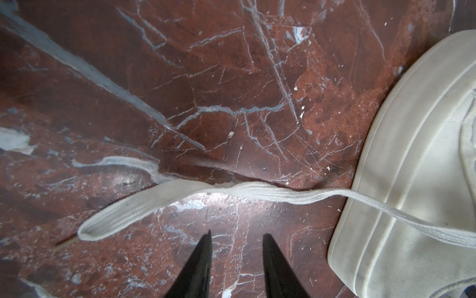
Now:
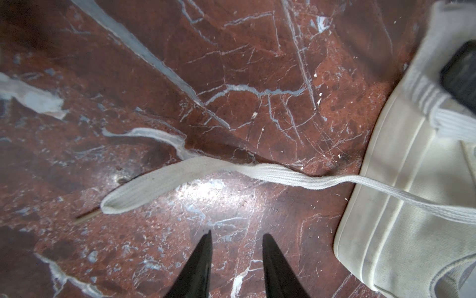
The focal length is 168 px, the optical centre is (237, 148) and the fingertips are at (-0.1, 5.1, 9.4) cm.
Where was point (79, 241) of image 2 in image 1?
[61, 265]
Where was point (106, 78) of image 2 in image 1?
[70, 112]
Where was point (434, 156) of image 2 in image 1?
[430, 170]
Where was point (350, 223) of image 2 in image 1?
[343, 236]
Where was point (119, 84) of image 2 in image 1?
[84, 116]
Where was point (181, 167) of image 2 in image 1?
[156, 192]
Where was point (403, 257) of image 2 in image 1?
[396, 276]
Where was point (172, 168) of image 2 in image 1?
[147, 194]
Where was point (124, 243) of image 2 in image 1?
[106, 265]
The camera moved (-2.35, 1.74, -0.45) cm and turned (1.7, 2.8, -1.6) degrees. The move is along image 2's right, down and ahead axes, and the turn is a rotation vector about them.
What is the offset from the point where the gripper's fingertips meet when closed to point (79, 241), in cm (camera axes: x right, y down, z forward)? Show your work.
In image 1: (61, 265)
Lens distortion: small
Without the rotation = (61, 265) rotated by (-1.7, -2.8, 1.6) degrees = (35, 274)
Disparity in x = 35 - 79 = -44 px
Pixels from centre = 35 - 237 = -202 px
Depth = (focal length · move right - pixels from centre · move ahead) / disparity = (168 · (-2.35) - (-202) · (-0.45)) / (-44) = (-394.8 - 90.9) / (-44) = -485.7 / (-44) = 11.0 cm
Right of the camera ≈ -10.4 cm
Down from the camera ≈ 5.7 cm
From the fingertips = (right, down, depth) - fingertips = (-10.4, 5.7, 11.0) - (-0.1, 5.1, 9.4) = (-10.3, 0.6, 1.6) cm
Would closing now pinch that exact spot? no
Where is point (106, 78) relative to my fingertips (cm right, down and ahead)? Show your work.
In image 1: (70, 112)
Lens distortion: small
Without the rotation = (70, 112) rotated by (-1.7, -2.8, 1.6) degrees = (55, 110)
Disparity in x = 55 - 106 = -51 px
Pixels from centre = 55 - 237 = -182 px
Depth = (focal length · move right - pixels from centre · move ahead) / disparity = (168 · (-2.35) - (-182) · (-0.45)) / (-51) = (-394.8 - 81.9) / (-51) = -476.7 / (-51) = 9.3 cm
Right of the camera ≈ -7.3 cm
Down from the camera ≈ -3.6 cm
From the fingertips = (right, down, depth) - fingertips = (-7.3, -3.6, 9.3) - (-0.1, 5.1, 9.4) = (-7.2, -8.7, -0.1) cm
Would closing now pinch that exact spot? no
